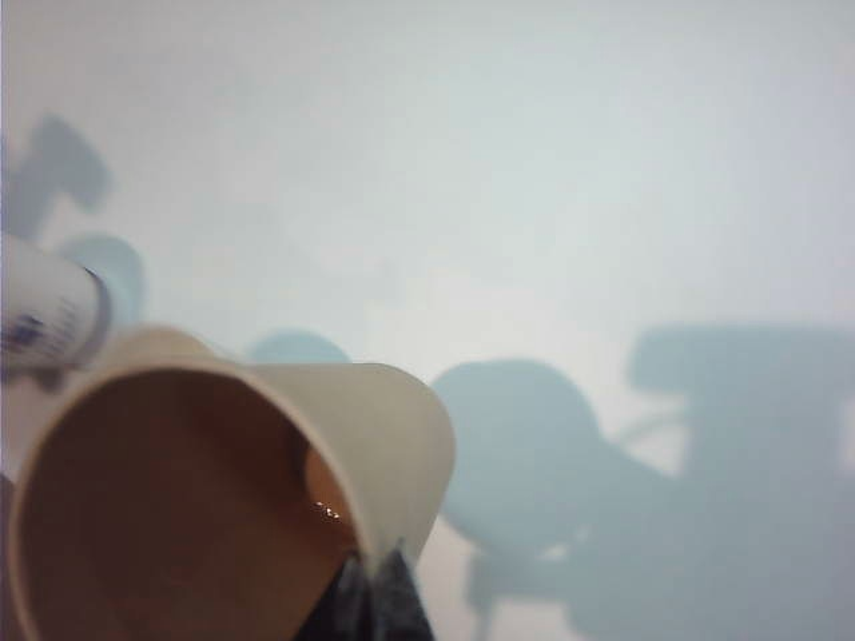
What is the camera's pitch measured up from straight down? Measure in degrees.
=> 18°
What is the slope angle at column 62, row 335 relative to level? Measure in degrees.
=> 88°
